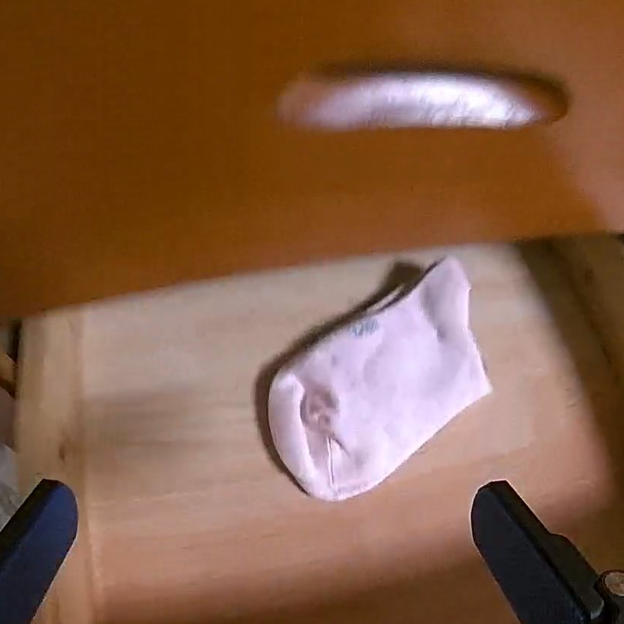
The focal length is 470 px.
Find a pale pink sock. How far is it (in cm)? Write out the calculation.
Pixel: (377, 389)
Edge pixels: (345, 322), (425, 442)
Apparent size = √((425 − 345)² + (442 − 322)²) = 144 px
True size ≈ 8.3 cm
Depth = focal length × true size / apparent size = 470 × 8.3 / 144 = 27.1 cm
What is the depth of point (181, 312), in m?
0.30
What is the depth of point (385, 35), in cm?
10.0
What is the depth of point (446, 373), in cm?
24.9
